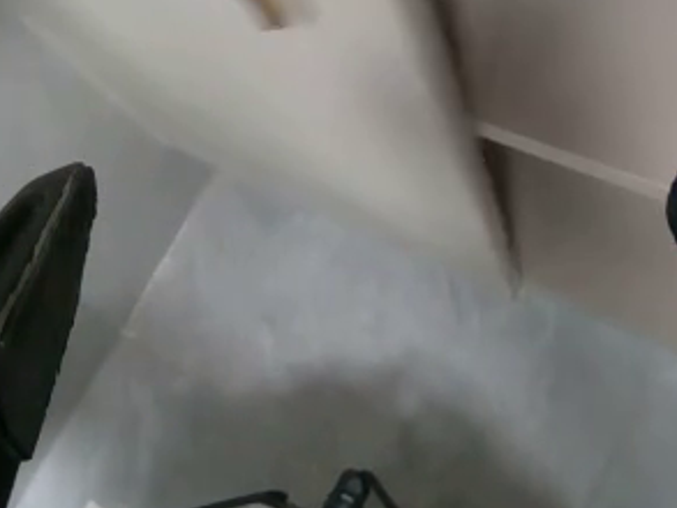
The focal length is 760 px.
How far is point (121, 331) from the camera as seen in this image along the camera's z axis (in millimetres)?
880

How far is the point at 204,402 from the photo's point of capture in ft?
2.716

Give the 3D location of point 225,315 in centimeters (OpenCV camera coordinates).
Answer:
(-12.9, 6.9, 85.6)

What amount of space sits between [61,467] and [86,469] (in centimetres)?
3.9

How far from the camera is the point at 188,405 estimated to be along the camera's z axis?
83.2 cm

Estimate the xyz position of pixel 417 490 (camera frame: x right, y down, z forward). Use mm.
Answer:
(75, 227, 734)

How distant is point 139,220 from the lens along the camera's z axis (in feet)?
2.727

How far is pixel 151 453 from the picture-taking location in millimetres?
827

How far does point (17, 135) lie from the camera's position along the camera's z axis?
0.652m

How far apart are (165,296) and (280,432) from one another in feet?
0.720

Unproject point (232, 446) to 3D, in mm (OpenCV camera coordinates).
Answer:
(-112, 202, 797)

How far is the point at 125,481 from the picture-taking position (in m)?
0.827

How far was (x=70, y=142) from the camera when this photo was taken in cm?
71.0

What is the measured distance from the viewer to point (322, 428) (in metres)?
0.785
